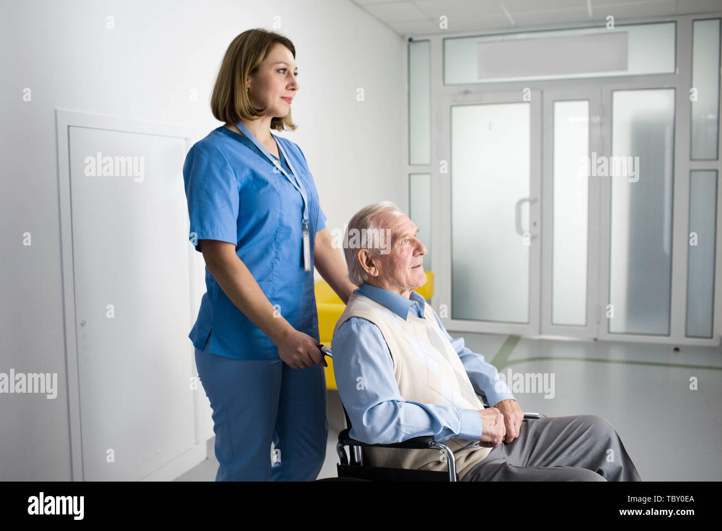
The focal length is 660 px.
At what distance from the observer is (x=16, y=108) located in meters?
2.19

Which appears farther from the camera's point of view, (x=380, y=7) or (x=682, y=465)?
(x=380, y=7)

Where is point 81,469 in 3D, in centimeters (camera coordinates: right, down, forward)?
(-108, 79, 253)

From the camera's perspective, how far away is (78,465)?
2.52 metres

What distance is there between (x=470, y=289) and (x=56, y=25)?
4830 millimetres

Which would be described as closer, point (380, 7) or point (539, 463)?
point (539, 463)

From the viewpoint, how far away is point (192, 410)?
3258 mm

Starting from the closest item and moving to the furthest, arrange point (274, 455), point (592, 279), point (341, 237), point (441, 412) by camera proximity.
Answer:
point (441, 412) → point (274, 455) → point (341, 237) → point (592, 279)

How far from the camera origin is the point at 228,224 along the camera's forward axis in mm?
1741

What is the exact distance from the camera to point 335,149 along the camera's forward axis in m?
4.91

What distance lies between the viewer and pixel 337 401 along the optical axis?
13.0ft

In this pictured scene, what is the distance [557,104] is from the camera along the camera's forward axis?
237 inches

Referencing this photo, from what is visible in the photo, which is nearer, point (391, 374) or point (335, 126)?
point (391, 374)

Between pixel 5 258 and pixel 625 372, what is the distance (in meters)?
4.30

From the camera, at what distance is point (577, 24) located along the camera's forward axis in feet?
19.4

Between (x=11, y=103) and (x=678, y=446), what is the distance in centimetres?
351

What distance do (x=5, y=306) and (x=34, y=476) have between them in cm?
62

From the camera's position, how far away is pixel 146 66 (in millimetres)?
2840

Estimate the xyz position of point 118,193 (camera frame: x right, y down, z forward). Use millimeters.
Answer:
(-996, -298, 2693)

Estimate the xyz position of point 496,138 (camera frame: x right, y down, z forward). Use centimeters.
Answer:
(129, -121, 627)

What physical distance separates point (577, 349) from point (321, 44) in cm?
334

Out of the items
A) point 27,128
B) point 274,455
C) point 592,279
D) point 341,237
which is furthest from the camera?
point 592,279

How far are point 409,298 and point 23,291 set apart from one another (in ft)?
4.36
